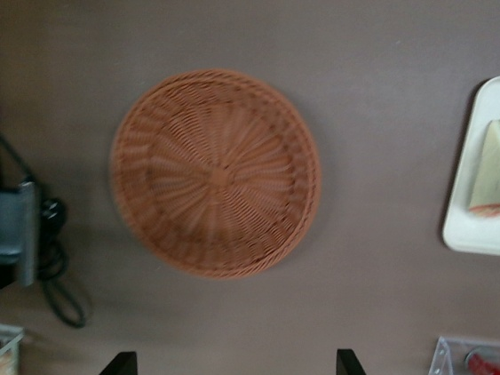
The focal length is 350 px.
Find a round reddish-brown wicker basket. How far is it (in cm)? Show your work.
Position in the image: (216, 164)
Endpoints: (141, 97), (292, 248)
Size in the image = √((292 − 141)² + (248 − 97)²) = 214 px
Real size ≈ 29.1 cm
Distance from the camera = focal length × real size / size in the image = 350 × 29.1 / 214 = 47.6 cm
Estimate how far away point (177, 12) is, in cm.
47.4
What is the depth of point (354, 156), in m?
0.526
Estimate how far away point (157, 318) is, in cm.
60.3
